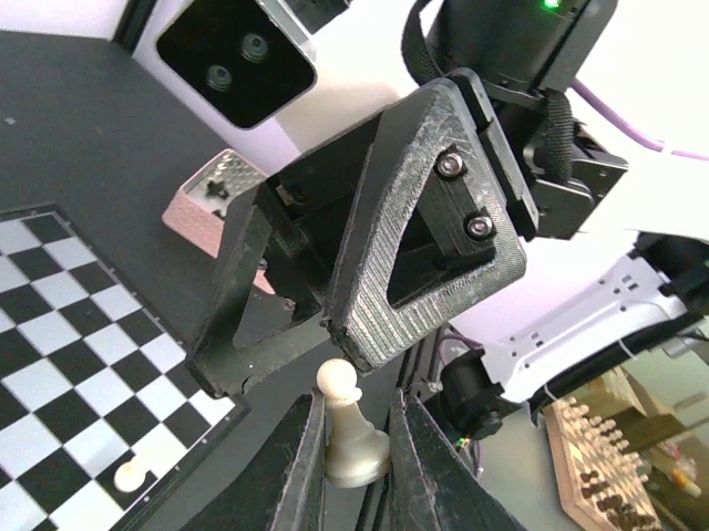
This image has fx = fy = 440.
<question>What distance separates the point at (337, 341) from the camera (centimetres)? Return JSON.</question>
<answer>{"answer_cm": 8.9}</answer>
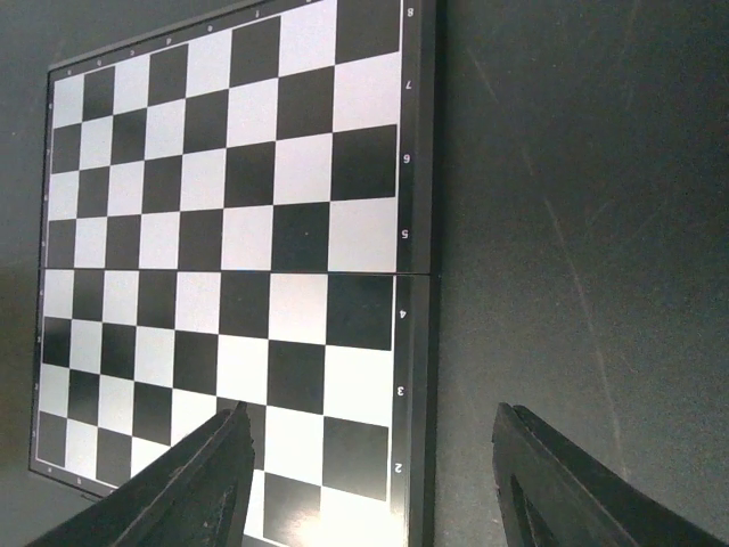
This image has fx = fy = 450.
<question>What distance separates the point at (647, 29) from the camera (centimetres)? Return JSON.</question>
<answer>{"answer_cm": 16.2}</answer>
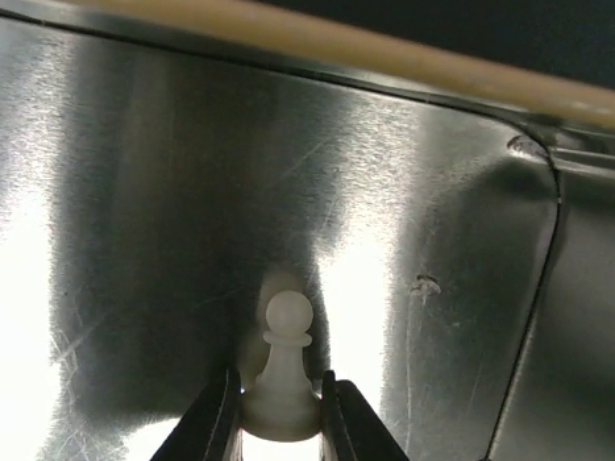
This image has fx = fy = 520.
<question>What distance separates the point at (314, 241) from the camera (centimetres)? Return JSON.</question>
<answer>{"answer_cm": 9.4}</answer>
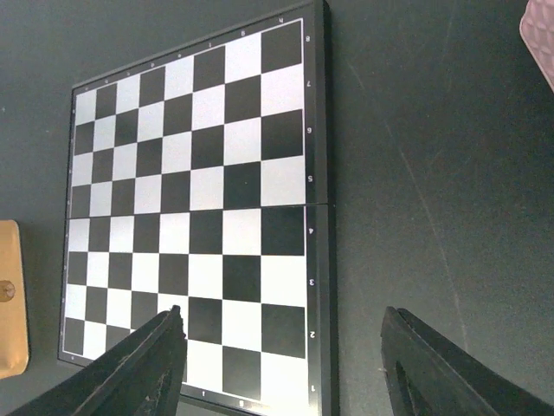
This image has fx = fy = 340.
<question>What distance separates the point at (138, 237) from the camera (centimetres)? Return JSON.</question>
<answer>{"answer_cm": 28.5}</answer>
